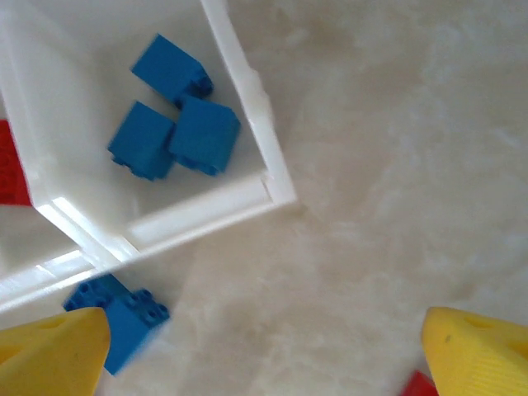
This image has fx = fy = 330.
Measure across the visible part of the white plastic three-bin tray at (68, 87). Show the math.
Actual size: about 13.9 cm
Edge pixels: (20, 155), (281, 155)
Size in pixels = 281 - 20 = 261 px
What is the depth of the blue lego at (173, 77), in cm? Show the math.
Actual size: about 3.1 cm
Edge pixels: (161, 93), (190, 56)
Size in pixels = sqrt((190 - 161)^2 + (93 - 56)^2) = 47 px
Depth = focal length * actual size / size in pixels = 330 * 3.1 / 47 = 21.8 cm
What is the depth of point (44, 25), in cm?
20.4
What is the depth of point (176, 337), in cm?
23.2
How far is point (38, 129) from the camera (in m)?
0.171
